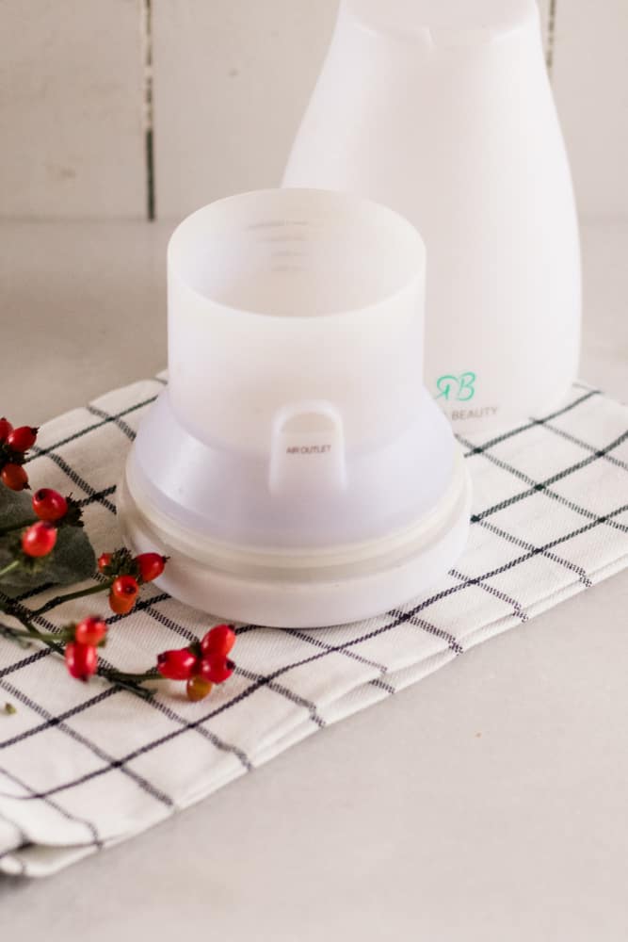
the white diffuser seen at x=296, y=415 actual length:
143mm
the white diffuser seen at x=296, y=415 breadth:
98mm
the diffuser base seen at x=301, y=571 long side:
106mm
